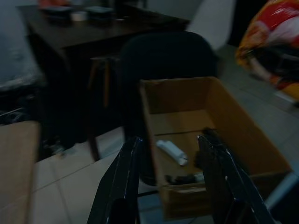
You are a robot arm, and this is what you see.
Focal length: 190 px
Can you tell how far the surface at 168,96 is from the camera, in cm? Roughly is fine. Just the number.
79

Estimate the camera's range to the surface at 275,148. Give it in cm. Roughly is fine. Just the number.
47

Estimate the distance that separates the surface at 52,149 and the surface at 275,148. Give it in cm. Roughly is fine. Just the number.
107

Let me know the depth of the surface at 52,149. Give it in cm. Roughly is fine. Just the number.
108

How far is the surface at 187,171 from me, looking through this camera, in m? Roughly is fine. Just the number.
0.62

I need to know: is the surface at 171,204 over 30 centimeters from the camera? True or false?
True

